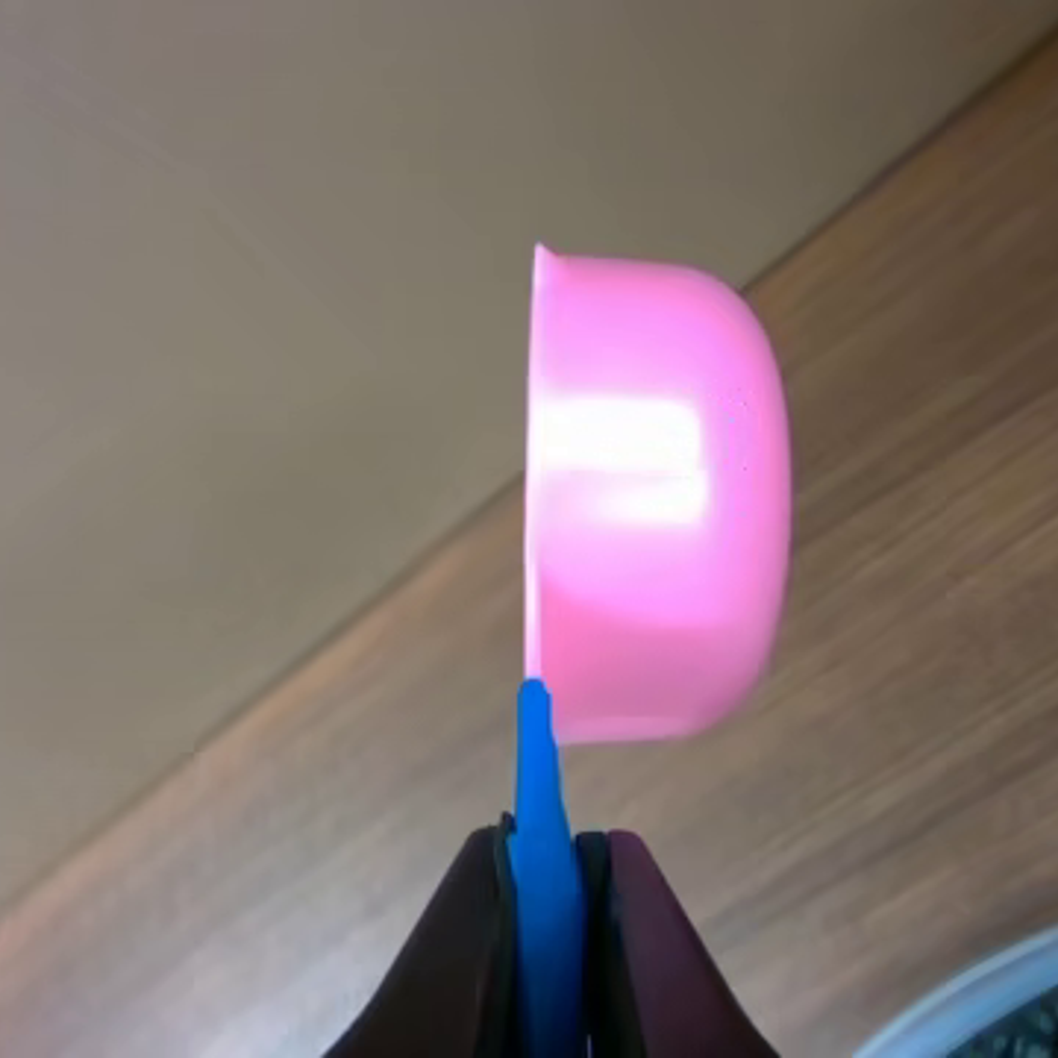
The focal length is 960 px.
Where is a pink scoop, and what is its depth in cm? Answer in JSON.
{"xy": [659, 459], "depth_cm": 10.8}
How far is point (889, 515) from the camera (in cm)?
40.0
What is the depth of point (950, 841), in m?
0.349
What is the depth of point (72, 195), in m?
0.280
